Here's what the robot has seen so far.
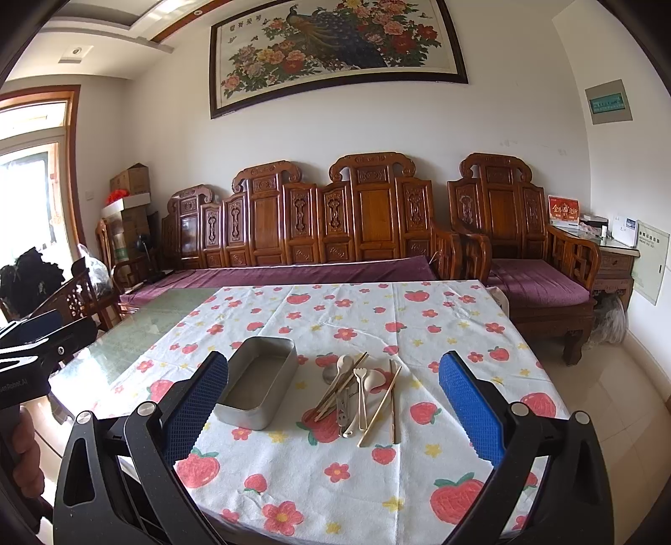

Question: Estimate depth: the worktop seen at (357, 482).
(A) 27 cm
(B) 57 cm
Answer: (A) 27 cm

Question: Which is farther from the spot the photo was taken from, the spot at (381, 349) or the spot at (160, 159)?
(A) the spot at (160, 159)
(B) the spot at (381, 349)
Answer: (A) the spot at (160, 159)

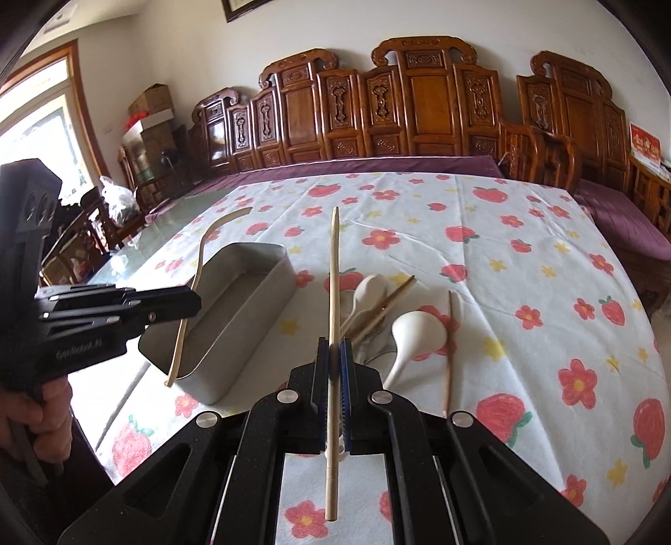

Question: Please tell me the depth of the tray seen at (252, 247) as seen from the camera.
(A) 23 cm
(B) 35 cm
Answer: (B) 35 cm

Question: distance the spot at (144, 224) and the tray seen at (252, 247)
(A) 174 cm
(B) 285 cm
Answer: (A) 174 cm

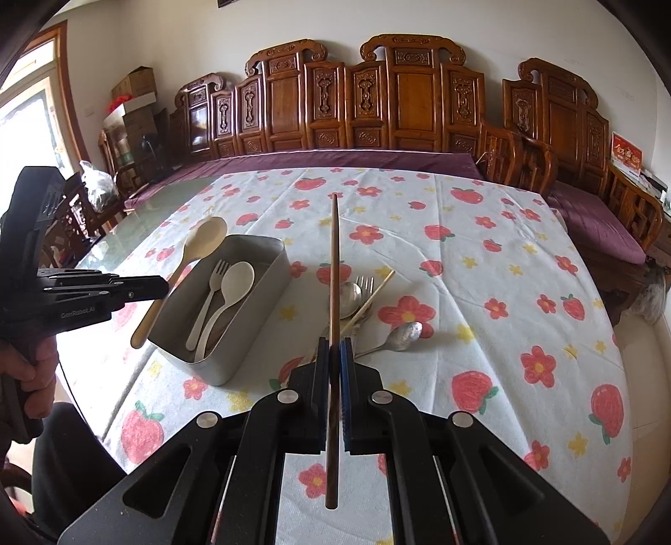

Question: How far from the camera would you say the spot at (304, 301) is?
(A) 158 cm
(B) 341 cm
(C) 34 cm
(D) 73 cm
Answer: (C) 34 cm

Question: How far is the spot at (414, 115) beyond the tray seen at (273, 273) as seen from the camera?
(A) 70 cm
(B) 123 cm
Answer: (A) 70 cm

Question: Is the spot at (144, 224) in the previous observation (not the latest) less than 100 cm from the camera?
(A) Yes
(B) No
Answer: (B) No

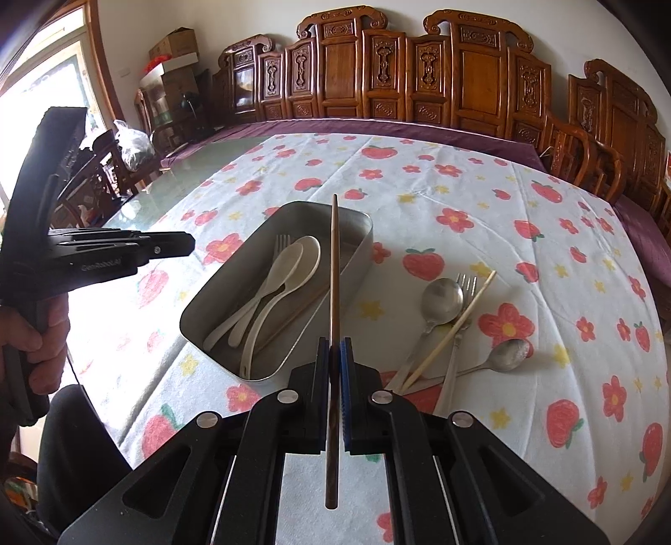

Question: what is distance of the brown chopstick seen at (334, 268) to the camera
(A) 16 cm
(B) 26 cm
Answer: (A) 16 cm

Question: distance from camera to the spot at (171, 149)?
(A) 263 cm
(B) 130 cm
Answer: (B) 130 cm

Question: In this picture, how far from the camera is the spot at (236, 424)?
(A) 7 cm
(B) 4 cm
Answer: (A) 7 cm

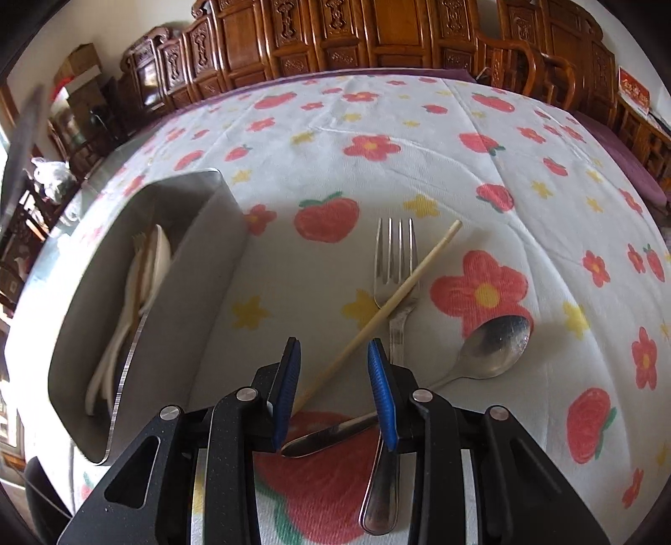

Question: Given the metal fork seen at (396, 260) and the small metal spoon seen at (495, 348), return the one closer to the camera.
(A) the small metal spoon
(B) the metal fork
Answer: (A) the small metal spoon

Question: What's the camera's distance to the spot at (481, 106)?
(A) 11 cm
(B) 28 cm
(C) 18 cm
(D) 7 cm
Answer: (B) 28 cm

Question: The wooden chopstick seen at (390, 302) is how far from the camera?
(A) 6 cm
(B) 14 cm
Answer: (B) 14 cm

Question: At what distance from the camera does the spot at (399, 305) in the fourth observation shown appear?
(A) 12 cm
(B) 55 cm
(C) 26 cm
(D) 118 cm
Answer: (C) 26 cm

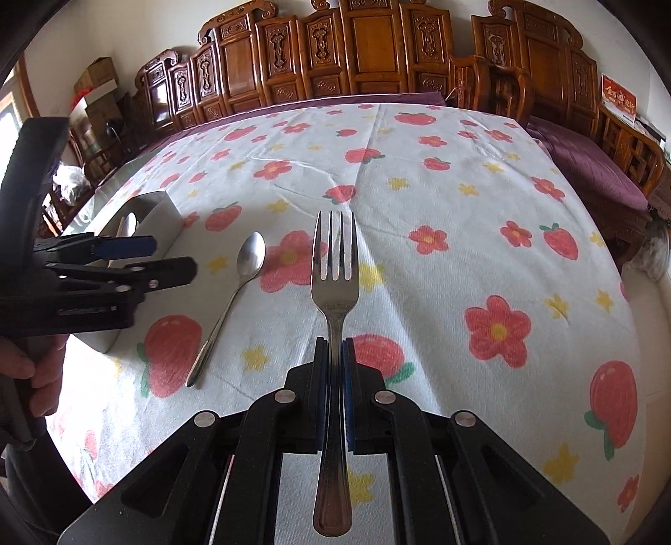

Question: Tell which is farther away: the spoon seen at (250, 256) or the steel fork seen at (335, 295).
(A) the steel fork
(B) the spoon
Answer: (B) the spoon

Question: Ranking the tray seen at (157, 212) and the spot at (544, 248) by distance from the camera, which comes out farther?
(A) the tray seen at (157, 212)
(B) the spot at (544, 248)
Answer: (A) the tray seen at (157, 212)

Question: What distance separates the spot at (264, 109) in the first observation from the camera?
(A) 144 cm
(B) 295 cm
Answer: (A) 144 cm

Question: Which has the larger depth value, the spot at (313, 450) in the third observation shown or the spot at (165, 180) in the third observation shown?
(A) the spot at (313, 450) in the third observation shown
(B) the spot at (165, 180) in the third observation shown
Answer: (B) the spot at (165, 180) in the third observation shown

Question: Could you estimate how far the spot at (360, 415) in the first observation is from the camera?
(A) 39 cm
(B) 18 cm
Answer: (A) 39 cm

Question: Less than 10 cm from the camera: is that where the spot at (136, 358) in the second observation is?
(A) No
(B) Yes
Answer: (A) No

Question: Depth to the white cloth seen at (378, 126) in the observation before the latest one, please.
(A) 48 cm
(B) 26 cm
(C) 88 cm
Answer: (B) 26 cm

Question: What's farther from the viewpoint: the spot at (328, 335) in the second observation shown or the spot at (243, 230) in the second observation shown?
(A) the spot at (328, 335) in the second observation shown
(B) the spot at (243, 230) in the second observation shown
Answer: (B) the spot at (243, 230) in the second observation shown

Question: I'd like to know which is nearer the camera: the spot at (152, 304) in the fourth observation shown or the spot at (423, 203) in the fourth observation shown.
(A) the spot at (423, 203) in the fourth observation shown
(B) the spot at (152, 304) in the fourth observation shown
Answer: (B) the spot at (152, 304) in the fourth observation shown

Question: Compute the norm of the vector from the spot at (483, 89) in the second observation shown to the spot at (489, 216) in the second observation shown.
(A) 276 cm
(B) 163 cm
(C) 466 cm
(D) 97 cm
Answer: (D) 97 cm

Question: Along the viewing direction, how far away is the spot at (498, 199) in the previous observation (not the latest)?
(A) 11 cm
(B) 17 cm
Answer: (B) 17 cm

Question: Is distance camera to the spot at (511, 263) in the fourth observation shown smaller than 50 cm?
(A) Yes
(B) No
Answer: (A) Yes

